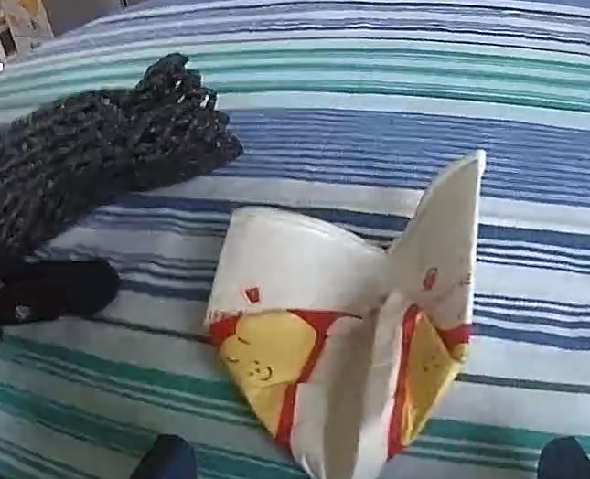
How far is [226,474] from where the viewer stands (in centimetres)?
14.8

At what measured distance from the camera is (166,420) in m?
0.163

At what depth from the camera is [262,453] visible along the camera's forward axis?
15.0cm

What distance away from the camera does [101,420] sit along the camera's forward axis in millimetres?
167

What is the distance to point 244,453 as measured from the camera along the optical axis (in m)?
0.151
